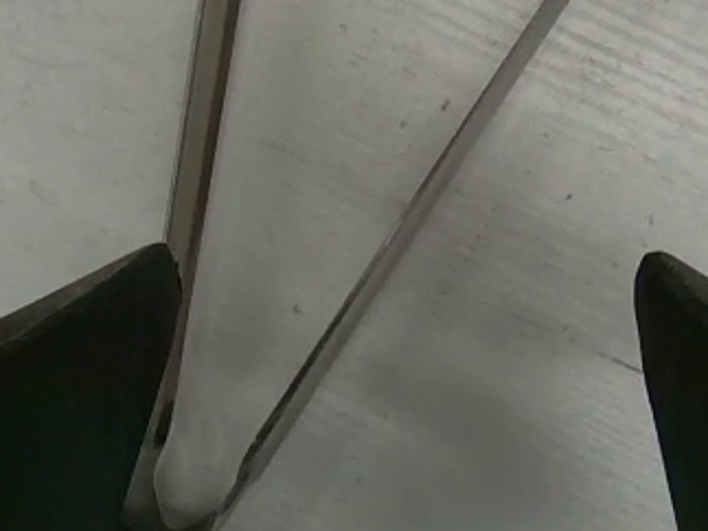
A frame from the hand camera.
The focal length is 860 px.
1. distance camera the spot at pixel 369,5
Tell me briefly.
The estimated depth of the spot at pixel 369,5 from the camera is 7.5 in.
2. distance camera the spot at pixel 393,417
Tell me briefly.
The estimated depth of the spot at pixel 393,417 from the camera is 8.2 in.
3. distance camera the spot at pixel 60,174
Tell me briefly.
The estimated depth of the spot at pixel 60,174 from the camera is 8.2 in.
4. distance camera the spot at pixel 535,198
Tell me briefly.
The estimated depth of the spot at pixel 535,198 from the camera is 7.6 in.
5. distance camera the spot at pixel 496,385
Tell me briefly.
The estimated depth of the spot at pixel 496,385 from the camera is 8.0 in.
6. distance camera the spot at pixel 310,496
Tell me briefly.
The estimated depth of the spot at pixel 310,496 from the camera is 8.4 in.
